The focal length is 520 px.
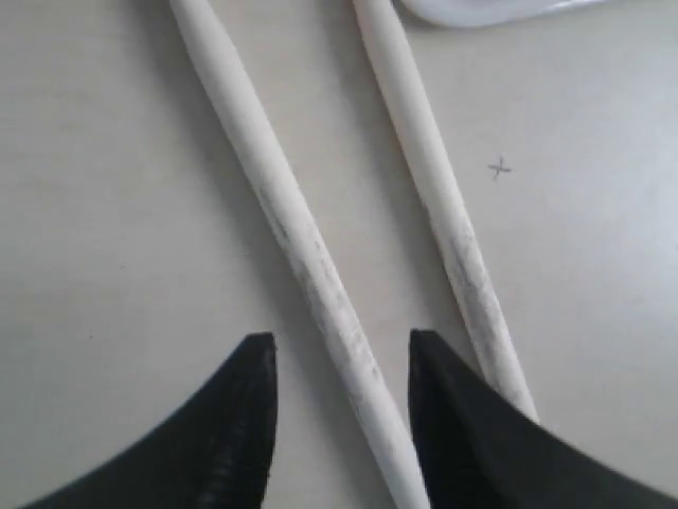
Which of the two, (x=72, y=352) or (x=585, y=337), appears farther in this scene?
(x=585, y=337)

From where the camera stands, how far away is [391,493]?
0.640 feet

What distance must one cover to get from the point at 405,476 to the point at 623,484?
0.145 meters

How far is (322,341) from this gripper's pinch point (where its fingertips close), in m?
0.065

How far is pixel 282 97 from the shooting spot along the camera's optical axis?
0.572 feet

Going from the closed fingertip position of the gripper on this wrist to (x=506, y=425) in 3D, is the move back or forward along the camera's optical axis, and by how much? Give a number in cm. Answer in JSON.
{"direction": "back", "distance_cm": 4.1}

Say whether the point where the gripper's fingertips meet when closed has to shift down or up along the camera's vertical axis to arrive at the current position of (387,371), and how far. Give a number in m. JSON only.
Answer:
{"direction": "down", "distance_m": 0.020}

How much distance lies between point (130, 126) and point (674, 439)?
0.257 m

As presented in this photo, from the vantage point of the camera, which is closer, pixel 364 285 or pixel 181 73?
pixel 181 73

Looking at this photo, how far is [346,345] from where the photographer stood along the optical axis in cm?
18.6

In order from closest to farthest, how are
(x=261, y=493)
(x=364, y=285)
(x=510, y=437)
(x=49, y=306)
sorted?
(x=510, y=437), (x=261, y=493), (x=49, y=306), (x=364, y=285)

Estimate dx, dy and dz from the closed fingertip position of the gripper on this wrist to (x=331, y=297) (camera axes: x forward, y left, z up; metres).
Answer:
(0.063, 0.004, 0.009)

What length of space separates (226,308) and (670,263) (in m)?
0.188

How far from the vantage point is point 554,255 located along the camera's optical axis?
209 millimetres

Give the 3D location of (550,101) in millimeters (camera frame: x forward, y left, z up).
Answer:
(204, -83, 50)

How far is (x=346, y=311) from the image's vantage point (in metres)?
0.185

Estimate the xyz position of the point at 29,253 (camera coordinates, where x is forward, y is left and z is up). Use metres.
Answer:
(0.156, 0.091, -0.007)

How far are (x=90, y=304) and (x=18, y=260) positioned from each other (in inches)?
0.93

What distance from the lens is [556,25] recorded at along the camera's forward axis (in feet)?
0.659

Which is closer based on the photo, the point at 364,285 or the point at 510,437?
the point at 510,437

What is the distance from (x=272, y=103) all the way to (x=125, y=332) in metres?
0.087

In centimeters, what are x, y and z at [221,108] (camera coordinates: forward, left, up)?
(16.9, 3.7, 4.0)

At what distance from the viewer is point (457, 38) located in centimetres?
19.0

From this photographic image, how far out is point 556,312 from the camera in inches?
8.30

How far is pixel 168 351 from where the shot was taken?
16.8 cm

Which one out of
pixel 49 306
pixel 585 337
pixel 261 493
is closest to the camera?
pixel 261 493

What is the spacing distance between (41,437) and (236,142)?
0.355 ft
